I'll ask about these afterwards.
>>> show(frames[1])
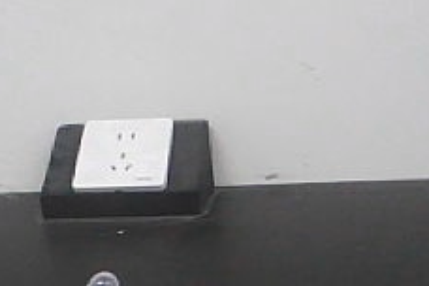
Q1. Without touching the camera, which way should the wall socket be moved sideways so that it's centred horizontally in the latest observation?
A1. Right

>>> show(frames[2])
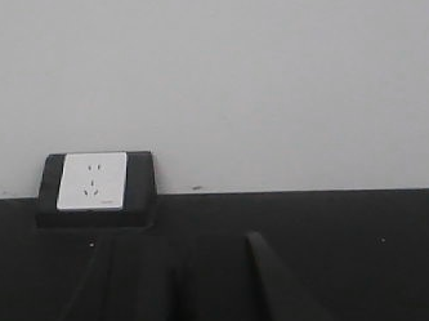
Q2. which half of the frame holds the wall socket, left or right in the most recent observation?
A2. Left

